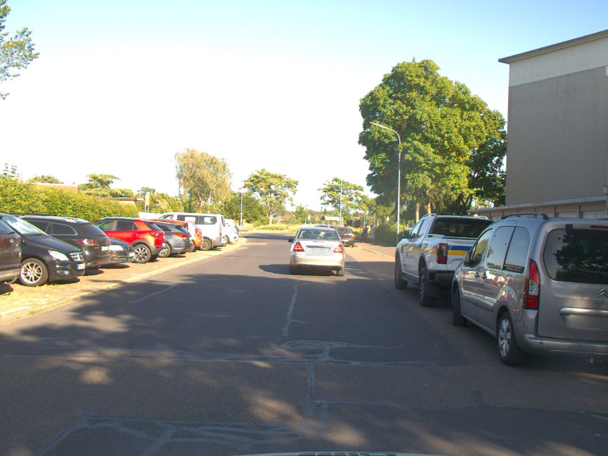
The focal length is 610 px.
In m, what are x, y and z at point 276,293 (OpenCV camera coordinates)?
(-0.62, 1.41, 13.85)

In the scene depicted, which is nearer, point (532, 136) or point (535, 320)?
point (535, 320)

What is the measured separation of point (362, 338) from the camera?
869 cm

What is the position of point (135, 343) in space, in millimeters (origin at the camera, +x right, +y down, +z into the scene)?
(-2183, 1420, 7984)

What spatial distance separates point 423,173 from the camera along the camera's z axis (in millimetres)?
47034

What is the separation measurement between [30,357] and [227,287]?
26.9 ft

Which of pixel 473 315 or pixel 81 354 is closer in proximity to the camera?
pixel 81 354

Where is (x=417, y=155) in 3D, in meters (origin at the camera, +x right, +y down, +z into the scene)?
(8.50, -5.20, 45.77)

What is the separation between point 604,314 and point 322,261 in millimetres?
11284

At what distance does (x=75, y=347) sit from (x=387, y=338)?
417 centimetres

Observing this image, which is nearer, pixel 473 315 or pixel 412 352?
pixel 412 352

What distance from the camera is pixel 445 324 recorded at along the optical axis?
33.7 ft

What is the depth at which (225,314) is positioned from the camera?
34.8 ft

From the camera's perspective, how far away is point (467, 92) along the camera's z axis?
156 ft

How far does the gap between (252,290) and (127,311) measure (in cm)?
393

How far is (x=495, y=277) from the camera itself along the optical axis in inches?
319

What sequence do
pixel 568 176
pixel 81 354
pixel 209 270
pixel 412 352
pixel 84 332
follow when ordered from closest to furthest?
1. pixel 81 354
2. pixel 412 352
3. pixel 84 332
4. pixel 209 270
5. pixel 568 176

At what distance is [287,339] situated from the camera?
853 centimetres

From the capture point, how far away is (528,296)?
693 cm

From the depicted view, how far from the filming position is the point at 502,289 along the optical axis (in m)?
7.70

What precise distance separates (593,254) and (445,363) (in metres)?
2.09

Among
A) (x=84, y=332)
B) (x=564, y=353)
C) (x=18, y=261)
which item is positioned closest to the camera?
(x=564, y=353)

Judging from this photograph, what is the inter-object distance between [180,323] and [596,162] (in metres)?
46.7
